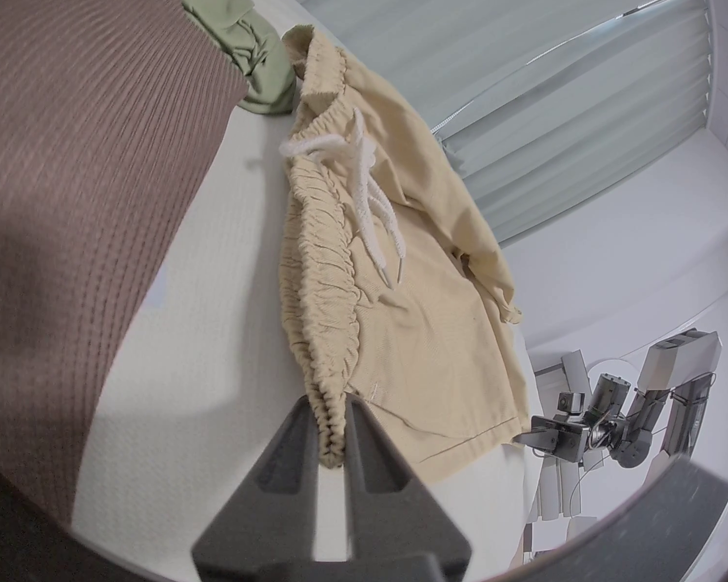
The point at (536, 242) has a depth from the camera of 75.3 inches.
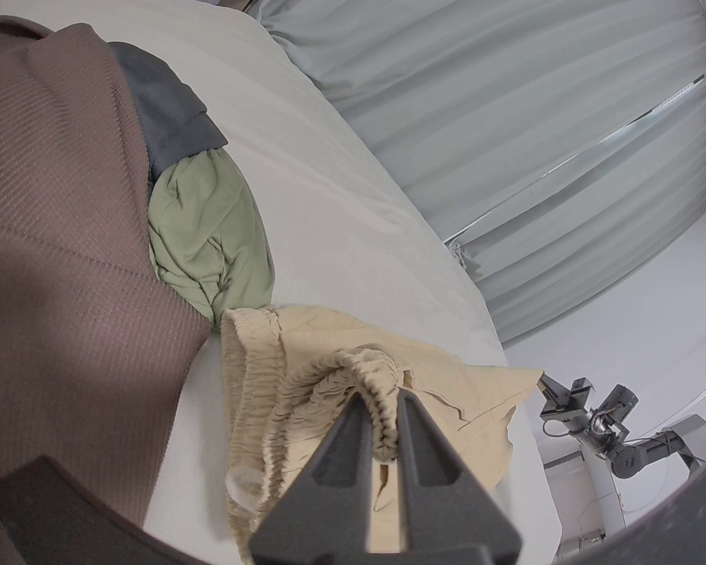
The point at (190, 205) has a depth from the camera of 5.5 inches.
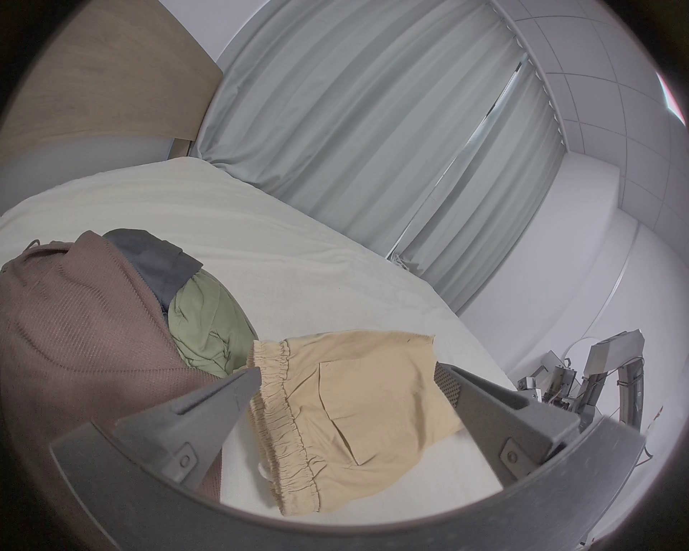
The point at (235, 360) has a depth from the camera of 6.7 inches.
